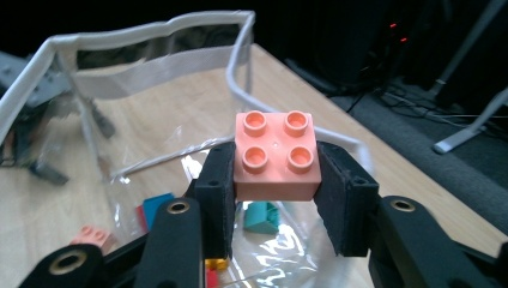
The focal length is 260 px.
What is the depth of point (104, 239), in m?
0.269
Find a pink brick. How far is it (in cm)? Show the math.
Location: (92, 235)
Edges: (78, 234), (112, 244)
Size in pixels = √((112 - 78)² + (244 - 234)²) = 35 px
Actual size ≈ 3.5 cm
Depth = focal length × actual size / size in pixels = 260 × 3.5 / 35 = 26.0 cm
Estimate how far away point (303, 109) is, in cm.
50.3
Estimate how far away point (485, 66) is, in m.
1.571
